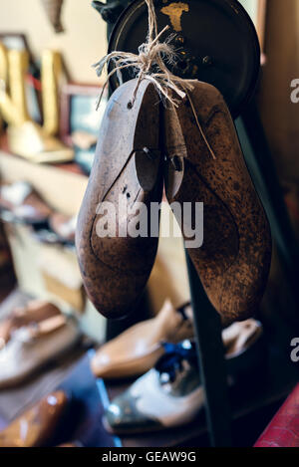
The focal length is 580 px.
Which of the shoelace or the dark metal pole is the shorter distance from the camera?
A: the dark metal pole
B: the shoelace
A
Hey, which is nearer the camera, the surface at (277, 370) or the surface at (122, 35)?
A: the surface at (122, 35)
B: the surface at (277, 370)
A
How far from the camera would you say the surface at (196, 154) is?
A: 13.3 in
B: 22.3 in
B
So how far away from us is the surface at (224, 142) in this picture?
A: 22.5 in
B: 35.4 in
A
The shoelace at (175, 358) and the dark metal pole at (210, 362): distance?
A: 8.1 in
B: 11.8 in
A
